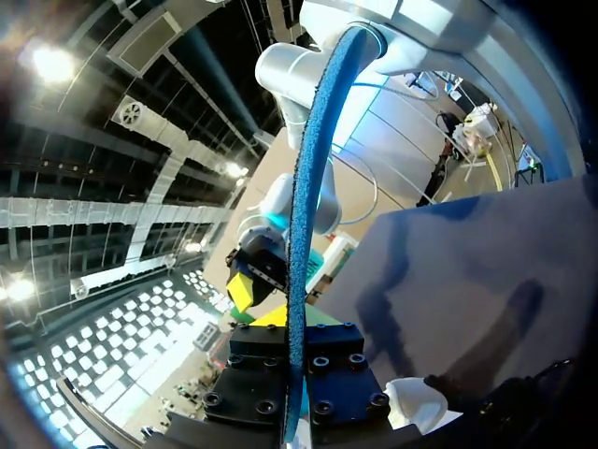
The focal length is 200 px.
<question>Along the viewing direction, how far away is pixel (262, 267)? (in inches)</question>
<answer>~11.1 in</answer>
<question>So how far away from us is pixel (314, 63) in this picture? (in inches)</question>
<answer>~10.7 in</answer>
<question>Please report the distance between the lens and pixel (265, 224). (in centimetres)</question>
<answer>~39.9 cm</answer>
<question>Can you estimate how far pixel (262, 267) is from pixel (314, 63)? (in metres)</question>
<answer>~0.376 m</answer>
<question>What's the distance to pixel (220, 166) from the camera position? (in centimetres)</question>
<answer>~735.1 cm</answer>
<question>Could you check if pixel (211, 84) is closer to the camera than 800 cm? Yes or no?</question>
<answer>yes</answer>
